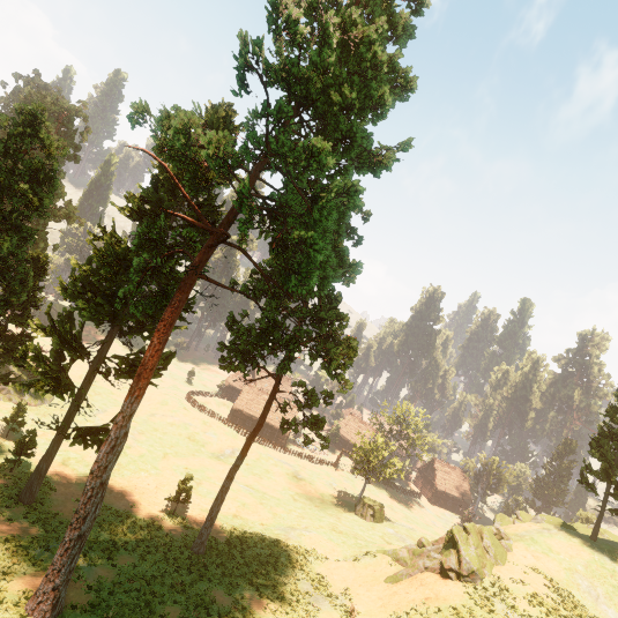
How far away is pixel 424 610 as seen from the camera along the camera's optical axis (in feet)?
81.3

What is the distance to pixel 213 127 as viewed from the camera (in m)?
28.5

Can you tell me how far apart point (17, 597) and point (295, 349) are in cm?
1838

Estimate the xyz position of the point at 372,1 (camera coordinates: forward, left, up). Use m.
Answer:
(21.25, -3.74, 18.23)

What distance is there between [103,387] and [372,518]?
4394 cm

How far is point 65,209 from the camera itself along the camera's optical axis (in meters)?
47.9

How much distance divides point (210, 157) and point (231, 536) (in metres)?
30.8

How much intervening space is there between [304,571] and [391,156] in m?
30.9

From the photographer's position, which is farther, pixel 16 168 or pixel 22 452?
pixel 22 452

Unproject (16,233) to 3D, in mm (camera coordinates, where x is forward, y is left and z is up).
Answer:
(23020, 18578, 4823)

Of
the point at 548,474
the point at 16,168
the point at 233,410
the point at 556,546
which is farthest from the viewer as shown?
the point at 548,474

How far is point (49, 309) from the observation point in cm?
2574

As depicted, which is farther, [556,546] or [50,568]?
[556,546]

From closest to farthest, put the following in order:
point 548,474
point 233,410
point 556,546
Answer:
1. point 556,546
2. point 233,410
3. point 548,474

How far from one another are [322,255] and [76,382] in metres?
52.2

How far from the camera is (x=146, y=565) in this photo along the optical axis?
80.0ft

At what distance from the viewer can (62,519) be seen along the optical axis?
88.4 feet

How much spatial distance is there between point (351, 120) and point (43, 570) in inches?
1159

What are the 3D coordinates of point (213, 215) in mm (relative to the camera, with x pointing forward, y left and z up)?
(28901, 7624, 7485)

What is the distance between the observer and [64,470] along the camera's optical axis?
33.5 meters

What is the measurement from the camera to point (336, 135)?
19.2 m

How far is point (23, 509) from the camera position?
1013 inches

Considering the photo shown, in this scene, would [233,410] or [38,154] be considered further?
[233,410]
